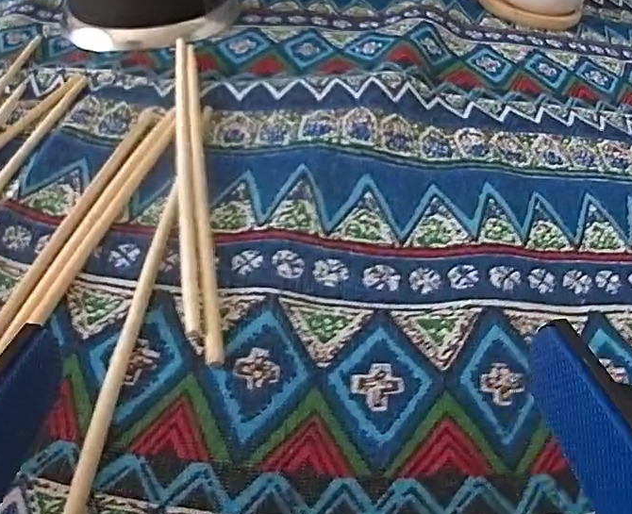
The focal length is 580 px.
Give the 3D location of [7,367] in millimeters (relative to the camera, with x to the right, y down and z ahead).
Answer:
(-52, 21, 89)

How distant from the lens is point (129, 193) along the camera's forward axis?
215 mm

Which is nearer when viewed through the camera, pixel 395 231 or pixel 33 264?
pixel 33 264

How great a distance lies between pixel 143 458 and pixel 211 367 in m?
0.035

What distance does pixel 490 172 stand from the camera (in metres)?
0.237

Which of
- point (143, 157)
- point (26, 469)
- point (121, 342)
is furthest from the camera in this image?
point (143, 157)

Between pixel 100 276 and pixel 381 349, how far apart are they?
0.310ft

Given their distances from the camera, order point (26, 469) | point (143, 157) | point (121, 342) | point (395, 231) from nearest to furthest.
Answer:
point (26, 469) < point (121, 342) < point (395, 231) < point (143, 157)

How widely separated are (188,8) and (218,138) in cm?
11.0

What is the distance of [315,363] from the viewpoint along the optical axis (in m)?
0.169

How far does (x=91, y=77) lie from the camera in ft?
0.907

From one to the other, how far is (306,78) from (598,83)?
177 mm

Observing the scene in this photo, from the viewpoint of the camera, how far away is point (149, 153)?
23.2cm

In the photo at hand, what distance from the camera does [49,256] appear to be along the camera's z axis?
0.188 metres

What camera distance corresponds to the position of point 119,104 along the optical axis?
256 mm

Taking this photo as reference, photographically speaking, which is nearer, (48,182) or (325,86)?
(48,182)

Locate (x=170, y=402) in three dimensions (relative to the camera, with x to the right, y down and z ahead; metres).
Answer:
(-0.040, 0.042, 0.156)

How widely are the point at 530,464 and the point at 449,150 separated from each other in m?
0.147

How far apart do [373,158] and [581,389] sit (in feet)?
0.528

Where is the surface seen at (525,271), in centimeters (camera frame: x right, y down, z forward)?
(7.4, 0.7, 19.6)

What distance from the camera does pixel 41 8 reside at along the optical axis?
1.121ft

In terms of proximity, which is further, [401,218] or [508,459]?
[401,218]

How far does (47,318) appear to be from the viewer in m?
0.171
